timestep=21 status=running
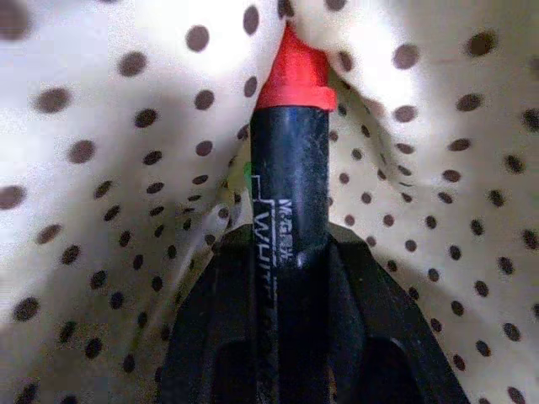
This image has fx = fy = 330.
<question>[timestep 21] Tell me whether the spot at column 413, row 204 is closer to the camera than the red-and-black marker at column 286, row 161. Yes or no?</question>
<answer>No</answer>
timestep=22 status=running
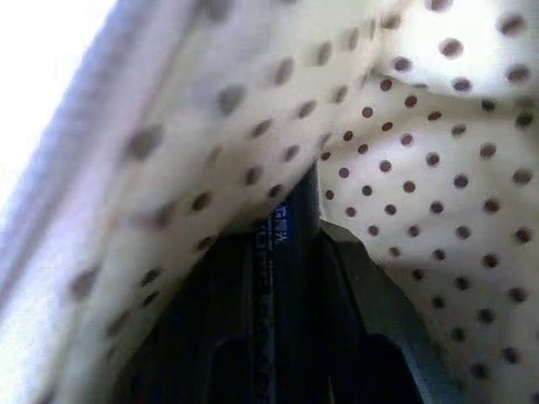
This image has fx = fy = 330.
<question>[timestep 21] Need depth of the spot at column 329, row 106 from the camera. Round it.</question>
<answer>About 8 centimeters</answer>
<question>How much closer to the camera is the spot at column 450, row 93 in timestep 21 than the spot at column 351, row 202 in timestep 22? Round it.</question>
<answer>4 centimeters</answer>
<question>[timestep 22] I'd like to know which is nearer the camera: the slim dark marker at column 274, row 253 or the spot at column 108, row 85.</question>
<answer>The spot at column 108, row 85</answer>
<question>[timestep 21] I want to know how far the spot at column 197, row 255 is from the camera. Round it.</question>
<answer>About 12 centimeters</answer>
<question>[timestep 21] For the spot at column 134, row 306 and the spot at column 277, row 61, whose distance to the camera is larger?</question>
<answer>The spot at column 134, row 306</answer>
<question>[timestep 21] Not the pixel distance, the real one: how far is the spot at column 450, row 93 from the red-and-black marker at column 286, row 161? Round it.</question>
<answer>About 4 centimeters</answer>
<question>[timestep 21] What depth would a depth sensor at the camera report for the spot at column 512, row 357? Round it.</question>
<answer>About 8 centimeters</answer>
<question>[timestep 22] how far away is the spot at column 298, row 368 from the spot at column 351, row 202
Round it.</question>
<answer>About 5 centimeters</answer>
